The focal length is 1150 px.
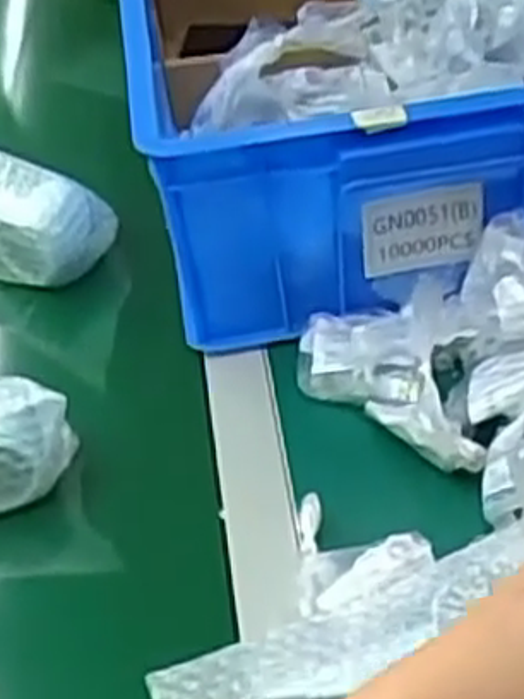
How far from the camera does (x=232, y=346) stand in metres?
0.785

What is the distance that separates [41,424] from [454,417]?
0.247 meters

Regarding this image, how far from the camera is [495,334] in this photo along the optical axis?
0.693 m

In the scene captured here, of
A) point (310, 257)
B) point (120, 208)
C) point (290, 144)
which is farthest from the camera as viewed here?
point (120, 208)

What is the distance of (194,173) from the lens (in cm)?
69.0

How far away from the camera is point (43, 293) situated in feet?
2.902

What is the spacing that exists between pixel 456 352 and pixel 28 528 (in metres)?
0.290

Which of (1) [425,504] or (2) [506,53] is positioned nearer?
(1) [425,504]

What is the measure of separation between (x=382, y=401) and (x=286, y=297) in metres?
0.104

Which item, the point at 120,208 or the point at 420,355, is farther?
the point at 120,208

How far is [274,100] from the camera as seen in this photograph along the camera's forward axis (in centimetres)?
85.0

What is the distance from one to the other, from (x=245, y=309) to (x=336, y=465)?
4.71 inches

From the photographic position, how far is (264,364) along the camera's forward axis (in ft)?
2.622

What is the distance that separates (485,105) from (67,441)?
0.321 m

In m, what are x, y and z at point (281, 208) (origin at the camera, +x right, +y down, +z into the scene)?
(0.013, -0.085, 0.716)

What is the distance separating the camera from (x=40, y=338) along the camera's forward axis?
91.6 cm

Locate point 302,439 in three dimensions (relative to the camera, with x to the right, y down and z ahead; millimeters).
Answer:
(27, 60, 764)

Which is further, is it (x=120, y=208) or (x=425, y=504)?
(x=120, y=208)

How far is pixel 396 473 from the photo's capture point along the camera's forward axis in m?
0.761

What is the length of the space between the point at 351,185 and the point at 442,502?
0.219 meters

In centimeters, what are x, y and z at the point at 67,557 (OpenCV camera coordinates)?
(-12.5, 13.4, 75.0)

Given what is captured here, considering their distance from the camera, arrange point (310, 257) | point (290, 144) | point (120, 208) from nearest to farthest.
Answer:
1. point (290, 144)
2. point (310, 257)
3. point (120, 208)

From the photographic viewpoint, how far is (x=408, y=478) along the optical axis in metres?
0.761
